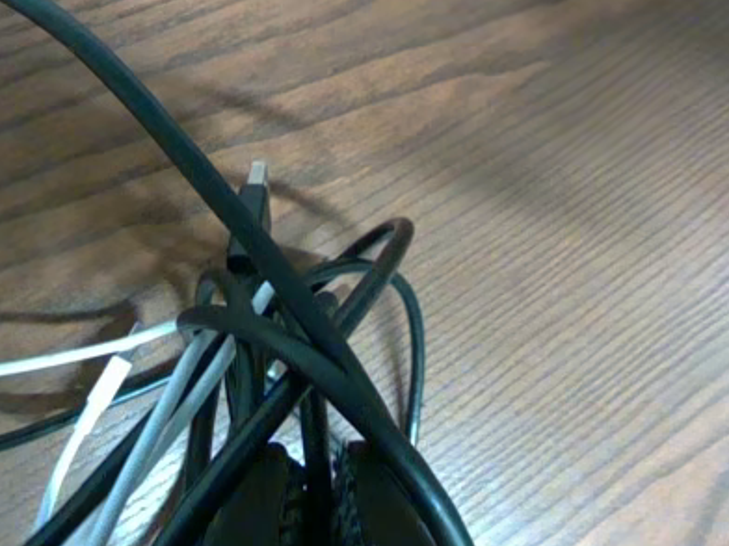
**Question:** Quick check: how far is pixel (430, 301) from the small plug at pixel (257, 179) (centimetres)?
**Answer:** approx. 8 centimetres

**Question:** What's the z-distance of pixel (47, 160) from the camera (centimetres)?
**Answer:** approx. 17 centimetres

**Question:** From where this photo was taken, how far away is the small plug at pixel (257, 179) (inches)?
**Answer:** approx. 8 inches

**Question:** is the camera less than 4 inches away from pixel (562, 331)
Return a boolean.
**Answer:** false

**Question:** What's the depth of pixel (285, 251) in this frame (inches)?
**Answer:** approx. 8 inches

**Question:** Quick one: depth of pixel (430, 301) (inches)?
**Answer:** approx. 9 inches

